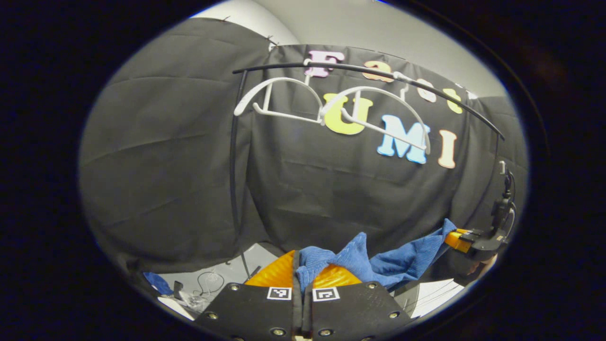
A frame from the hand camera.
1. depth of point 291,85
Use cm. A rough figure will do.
approx. 93 centimetres
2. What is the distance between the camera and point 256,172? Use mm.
approx. 1104 millimetres
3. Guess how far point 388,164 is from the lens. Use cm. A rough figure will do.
approx. 80 centimetres
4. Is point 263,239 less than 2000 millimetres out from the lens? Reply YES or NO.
YES
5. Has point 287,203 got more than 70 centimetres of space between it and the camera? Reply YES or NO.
YES
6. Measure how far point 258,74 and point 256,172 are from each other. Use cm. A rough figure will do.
approx. 91 centimetres
